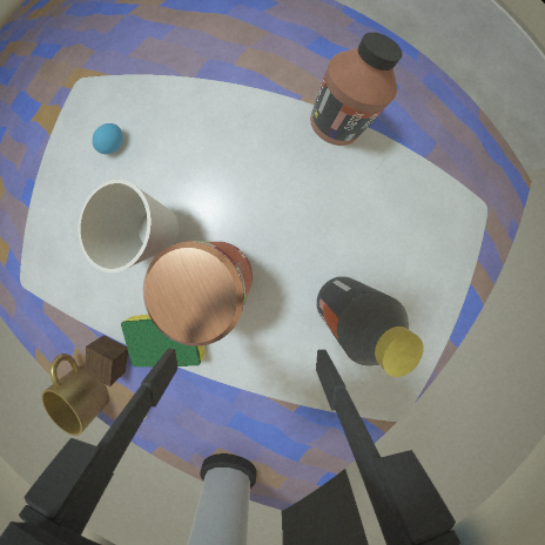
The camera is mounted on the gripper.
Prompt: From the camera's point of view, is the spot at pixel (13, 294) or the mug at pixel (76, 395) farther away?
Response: The spot at pixel (13, 294)

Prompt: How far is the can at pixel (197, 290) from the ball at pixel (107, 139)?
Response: 22.1 cm

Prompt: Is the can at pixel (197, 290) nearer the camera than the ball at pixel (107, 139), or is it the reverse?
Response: The can

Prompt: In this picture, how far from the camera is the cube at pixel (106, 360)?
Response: 23.6 cm

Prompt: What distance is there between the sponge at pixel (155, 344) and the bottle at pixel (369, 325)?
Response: 21.8 cm

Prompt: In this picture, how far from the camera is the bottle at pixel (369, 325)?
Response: 15.7 cm

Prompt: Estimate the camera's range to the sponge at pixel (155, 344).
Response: 24.5 cm

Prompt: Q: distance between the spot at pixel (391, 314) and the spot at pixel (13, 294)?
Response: 54.5 cm

